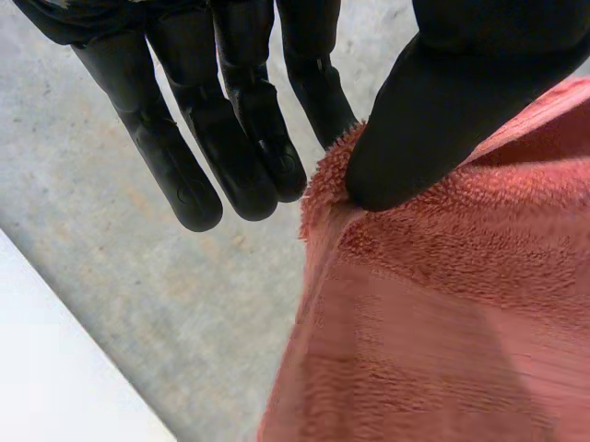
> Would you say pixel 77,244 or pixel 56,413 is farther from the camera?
Pixel 77,244 is the more distant one.
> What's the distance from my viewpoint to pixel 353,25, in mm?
Estimated at 758 millimetres.
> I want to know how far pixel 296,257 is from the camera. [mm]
Pixel 296,257 sits about 703 millimetres away.
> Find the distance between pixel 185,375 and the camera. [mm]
Estimated at 665 millimetres.
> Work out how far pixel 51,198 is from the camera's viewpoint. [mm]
It's about 669 millimetres away.
